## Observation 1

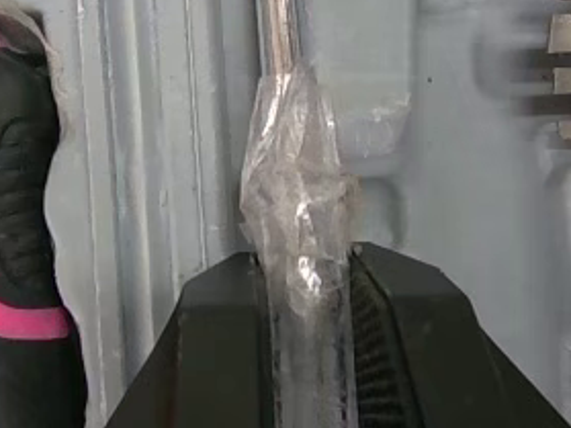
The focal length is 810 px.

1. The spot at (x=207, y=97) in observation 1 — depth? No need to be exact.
approximately 11 cm
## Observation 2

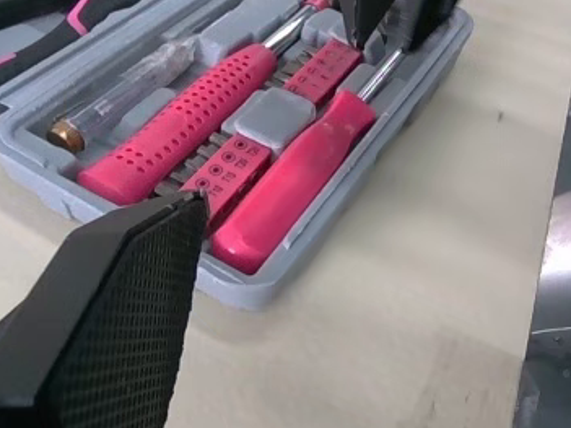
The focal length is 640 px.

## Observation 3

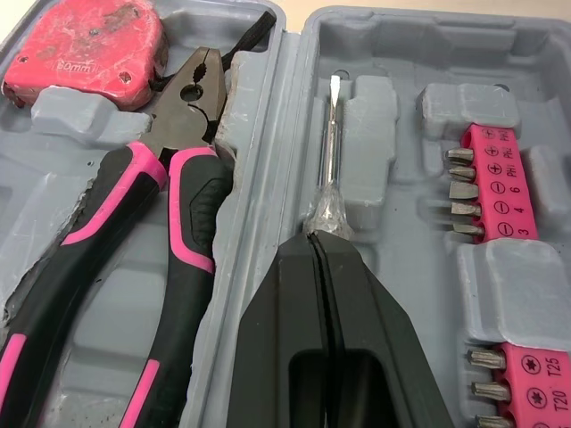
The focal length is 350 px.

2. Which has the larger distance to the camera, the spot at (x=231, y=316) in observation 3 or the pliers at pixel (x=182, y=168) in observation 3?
the pliers at pixel (x=182, y=168) in observation 3
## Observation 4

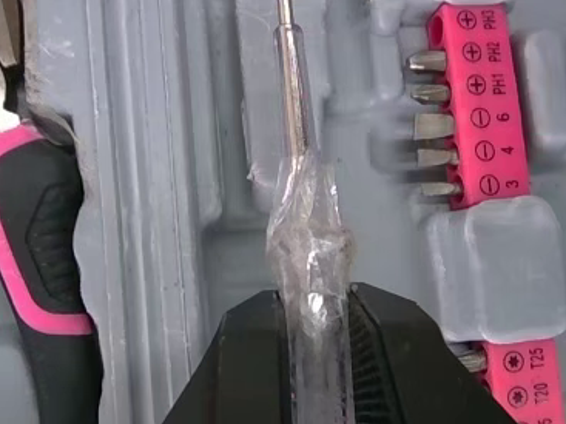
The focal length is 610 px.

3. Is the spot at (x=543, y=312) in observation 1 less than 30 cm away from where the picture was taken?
yes
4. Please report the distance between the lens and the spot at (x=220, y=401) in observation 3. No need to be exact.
approximately 8 cm
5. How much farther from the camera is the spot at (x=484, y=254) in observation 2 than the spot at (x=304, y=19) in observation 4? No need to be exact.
10 cm
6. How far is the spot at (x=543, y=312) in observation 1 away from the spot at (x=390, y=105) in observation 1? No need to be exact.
approximately 4 cm
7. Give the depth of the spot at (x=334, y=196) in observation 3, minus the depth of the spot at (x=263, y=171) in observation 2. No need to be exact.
-13 cm
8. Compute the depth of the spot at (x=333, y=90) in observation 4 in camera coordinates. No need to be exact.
approximately 14 cm
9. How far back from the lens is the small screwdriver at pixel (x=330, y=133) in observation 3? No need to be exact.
approximately 13 cm
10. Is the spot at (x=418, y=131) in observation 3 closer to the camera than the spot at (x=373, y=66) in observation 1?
no
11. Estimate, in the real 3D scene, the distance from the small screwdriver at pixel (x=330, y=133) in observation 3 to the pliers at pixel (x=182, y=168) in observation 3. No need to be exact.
approximately 5 cm
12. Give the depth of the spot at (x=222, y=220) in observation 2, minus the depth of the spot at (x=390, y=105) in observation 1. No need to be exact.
11 cm
